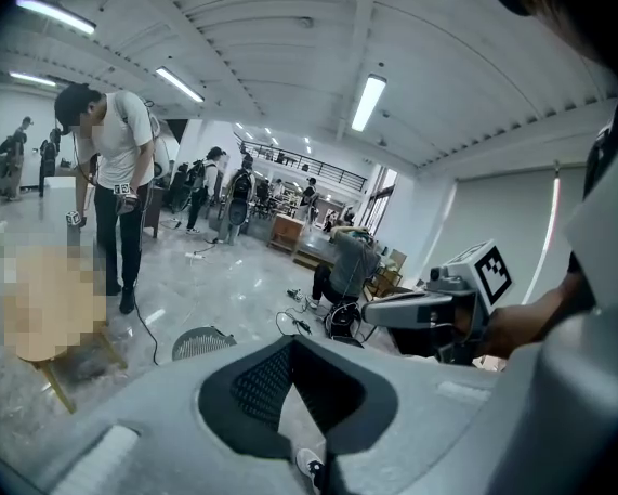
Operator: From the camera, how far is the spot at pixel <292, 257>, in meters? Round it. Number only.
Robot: 3.48
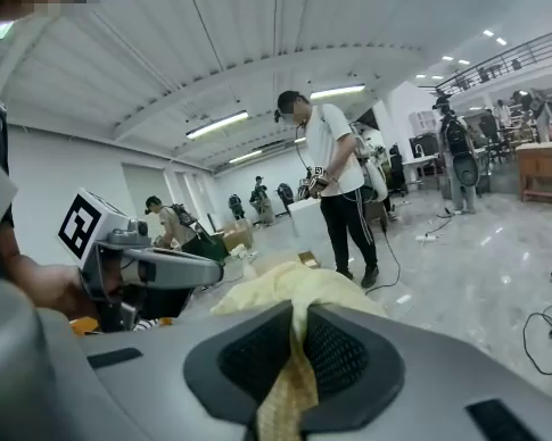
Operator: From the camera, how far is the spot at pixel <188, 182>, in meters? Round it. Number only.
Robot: 4.78
